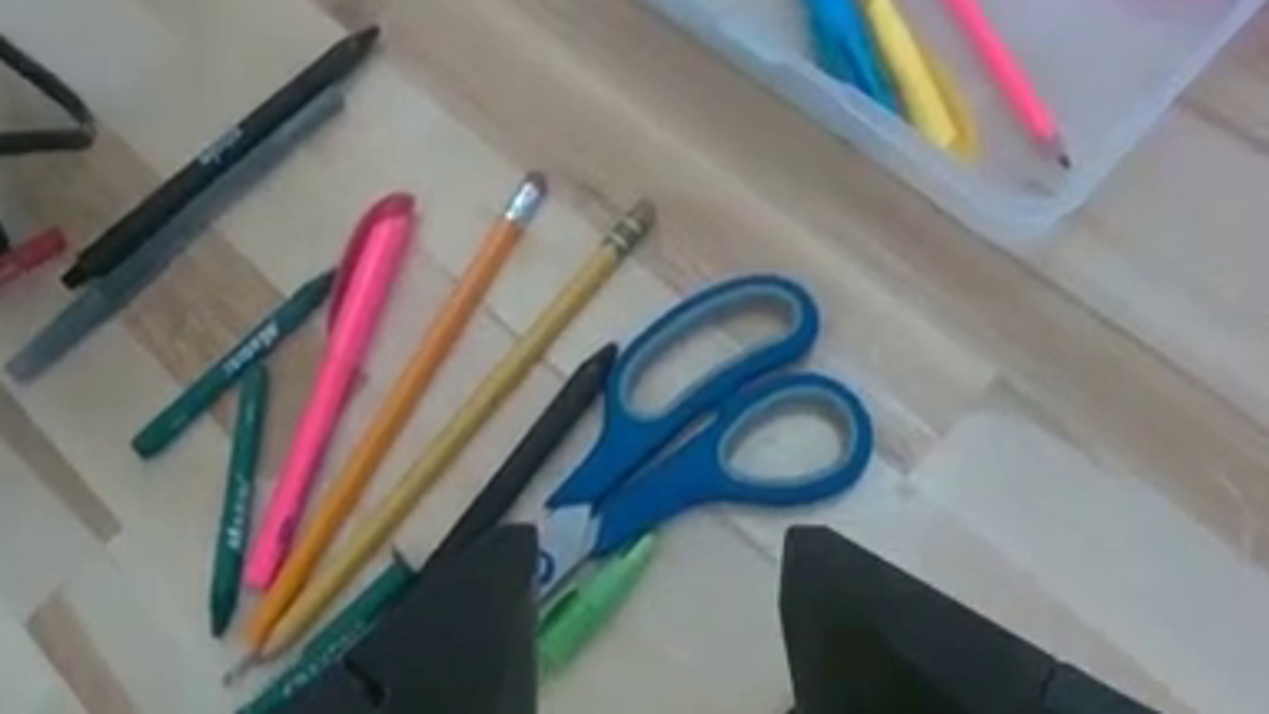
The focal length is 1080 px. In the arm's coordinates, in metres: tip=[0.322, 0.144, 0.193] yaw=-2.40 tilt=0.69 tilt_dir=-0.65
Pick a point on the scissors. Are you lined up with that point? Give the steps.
Scissors: pixel (709, 426)
Going straight down, the gripper lands at: (702, 680)
Error right in the image ≈ 0.004 m
Error up in the image ≈ 0.074 m
Image right, in the arm's axes = (cos(yaw), sin(yaw)) = (cos(-2.40), sin(-2.40)) = (-0.737, -0.675)
Image up, in the arm's axes = (-sin(yaw), cos(yaw)) = (0.675, -0.737)
Move = error right × image right + error up × image up = 0.004 × (-0.737, -0.675) + 0.074 × (0.675, -0.737) = (0.047, -0.057) m
Goal = tip + move = (0.322, 0.144) + (0.047, -0.057) = (0.369, 0.087) m
Length of the move = √(0.047² + (-0.057)²) = 0.074 m
Lined up (within 0.02 m)? 0.074 ≥ 0.02, so no
